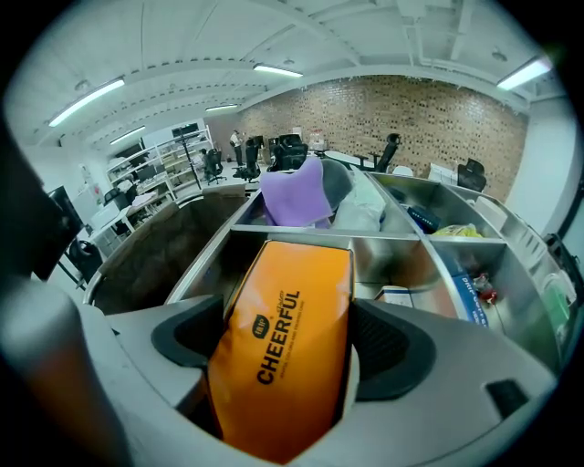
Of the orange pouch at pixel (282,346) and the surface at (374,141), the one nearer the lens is the orange pouch at pixel (282,346).
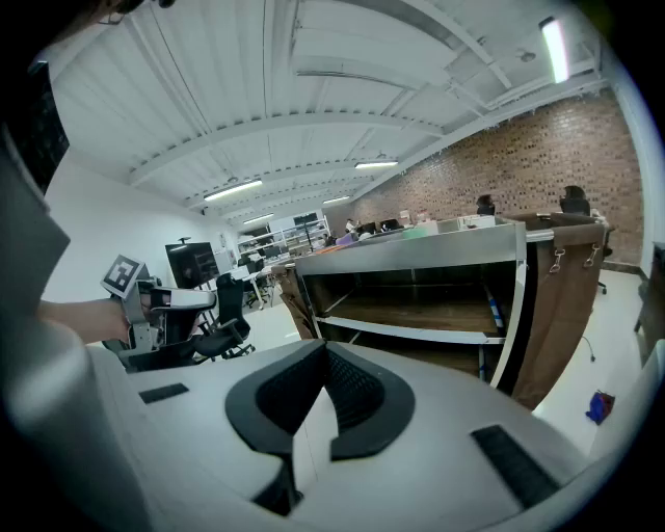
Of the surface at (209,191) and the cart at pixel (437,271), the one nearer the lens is the cart at pixel (437,271).
